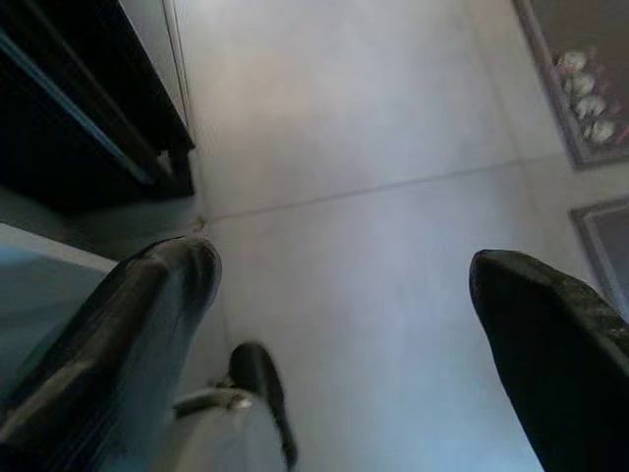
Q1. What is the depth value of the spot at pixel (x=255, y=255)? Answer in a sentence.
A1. The spot at pixel (x=255, y=255) has a depth from the camera of 659 millimeters.

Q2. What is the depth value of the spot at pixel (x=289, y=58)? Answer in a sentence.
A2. The spot at pixel (x=289, y=58) has a depth from the camera of 742 millimeters.

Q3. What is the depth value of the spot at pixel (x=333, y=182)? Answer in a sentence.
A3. The spot at pixel (x=333, y=182) has a depth from the camera of 690 millimeters.

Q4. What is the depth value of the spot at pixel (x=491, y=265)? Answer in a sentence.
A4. The spot at pixel (x=491, y=265) has a depth from the camera of 92 millimeters.

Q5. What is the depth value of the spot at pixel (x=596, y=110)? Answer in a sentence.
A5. The spot at pixel (x=596, y=110) has a depth from the camera of 749 millimeters.

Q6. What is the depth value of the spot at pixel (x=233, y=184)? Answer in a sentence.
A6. The spot at pixel (x=233, y=184) has a depth from the camera of 681 millimeters.

